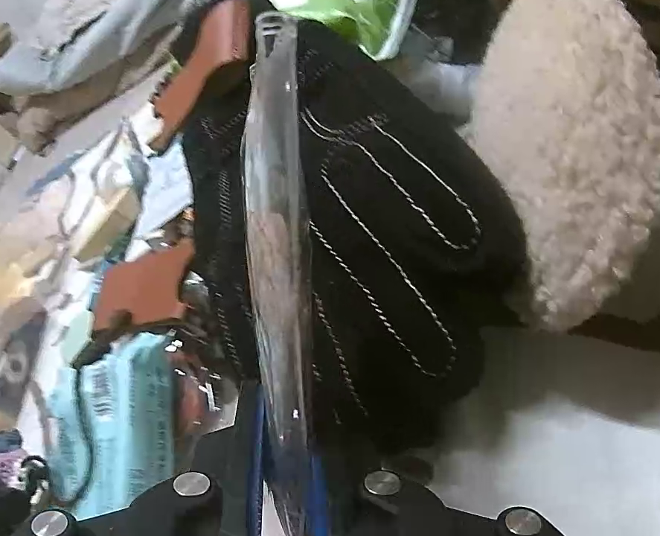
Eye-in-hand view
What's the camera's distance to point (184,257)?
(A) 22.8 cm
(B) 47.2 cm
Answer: A
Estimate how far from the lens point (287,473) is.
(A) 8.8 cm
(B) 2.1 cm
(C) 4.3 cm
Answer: A
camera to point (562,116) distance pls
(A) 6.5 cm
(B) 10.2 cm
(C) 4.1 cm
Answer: B
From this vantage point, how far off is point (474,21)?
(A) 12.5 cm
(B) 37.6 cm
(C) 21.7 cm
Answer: C
